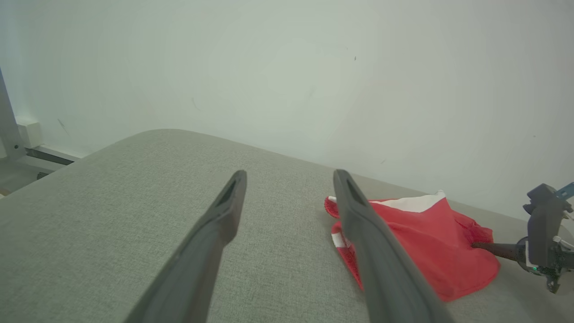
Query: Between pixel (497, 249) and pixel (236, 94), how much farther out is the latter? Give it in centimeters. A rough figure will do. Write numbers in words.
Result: twenty-nine centimetres
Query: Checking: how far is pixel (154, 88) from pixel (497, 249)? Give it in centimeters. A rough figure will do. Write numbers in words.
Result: eighty-four centimetres
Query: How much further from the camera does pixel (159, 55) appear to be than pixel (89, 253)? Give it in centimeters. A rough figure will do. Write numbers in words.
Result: thirty-six centimetres
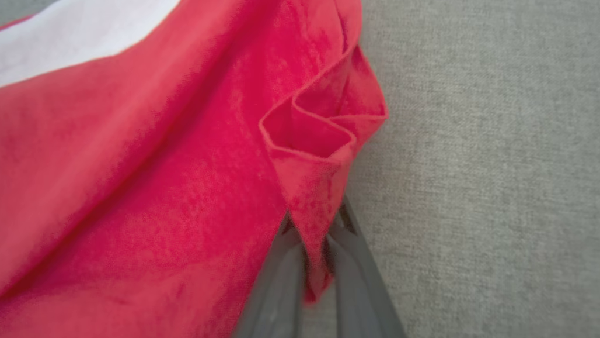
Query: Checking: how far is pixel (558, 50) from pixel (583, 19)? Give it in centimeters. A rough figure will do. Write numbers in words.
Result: two centimetres
